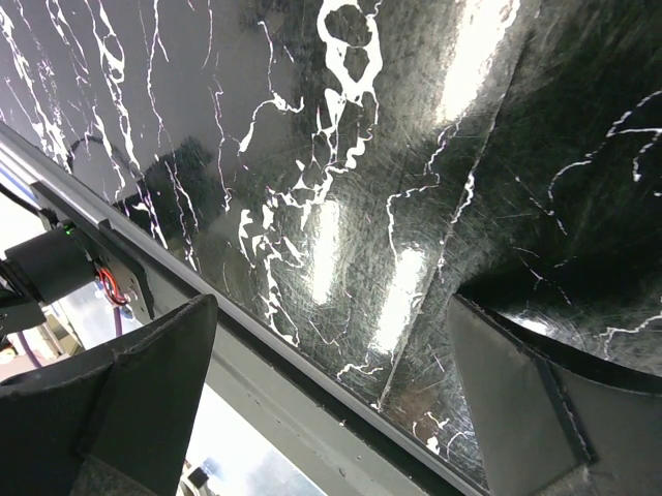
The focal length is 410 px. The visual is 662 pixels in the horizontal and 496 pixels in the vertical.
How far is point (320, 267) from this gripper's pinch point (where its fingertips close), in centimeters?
4.5

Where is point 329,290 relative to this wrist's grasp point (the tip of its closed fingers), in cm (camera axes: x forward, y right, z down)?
(4.7, -0.1, -0.1)

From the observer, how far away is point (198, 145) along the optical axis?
0.205 m

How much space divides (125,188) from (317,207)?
19.2 centimetres

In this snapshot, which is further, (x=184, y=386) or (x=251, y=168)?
(x=251, y=168)

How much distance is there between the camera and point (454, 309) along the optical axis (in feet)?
0.470

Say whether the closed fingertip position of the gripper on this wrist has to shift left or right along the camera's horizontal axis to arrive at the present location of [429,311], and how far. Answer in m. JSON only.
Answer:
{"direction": "right", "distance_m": 0.039}

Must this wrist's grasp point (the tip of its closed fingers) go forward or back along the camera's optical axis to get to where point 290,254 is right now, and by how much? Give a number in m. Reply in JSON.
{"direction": "forward", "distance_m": 0.053}

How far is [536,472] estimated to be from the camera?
86mm

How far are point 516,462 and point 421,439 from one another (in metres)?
0.126

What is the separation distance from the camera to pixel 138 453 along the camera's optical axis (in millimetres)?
91

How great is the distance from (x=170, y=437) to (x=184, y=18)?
158 millimetres

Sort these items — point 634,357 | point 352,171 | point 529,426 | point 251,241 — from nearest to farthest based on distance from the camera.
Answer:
point 529,426 < point 634,357 < point 352,171 < point 251,241

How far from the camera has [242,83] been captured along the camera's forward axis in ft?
0.535

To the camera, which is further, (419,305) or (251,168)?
(251,168)

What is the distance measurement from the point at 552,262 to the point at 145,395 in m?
0.115

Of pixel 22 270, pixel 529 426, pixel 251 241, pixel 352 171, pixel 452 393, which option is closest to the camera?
pixel 529 426

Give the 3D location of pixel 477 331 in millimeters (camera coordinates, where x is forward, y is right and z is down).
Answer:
(120, 42, 23)

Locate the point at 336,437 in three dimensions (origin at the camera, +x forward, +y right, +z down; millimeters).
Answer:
(271, 1, 125)

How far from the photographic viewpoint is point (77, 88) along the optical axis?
262 mm

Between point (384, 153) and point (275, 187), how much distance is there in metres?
0.064

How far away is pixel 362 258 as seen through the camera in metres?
0.170

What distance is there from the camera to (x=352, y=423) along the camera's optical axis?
0.255 metres

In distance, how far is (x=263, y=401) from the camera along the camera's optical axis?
0.324m

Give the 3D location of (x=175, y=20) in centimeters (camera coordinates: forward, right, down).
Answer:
(16.9, -6.8, -9.8)

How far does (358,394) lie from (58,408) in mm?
182
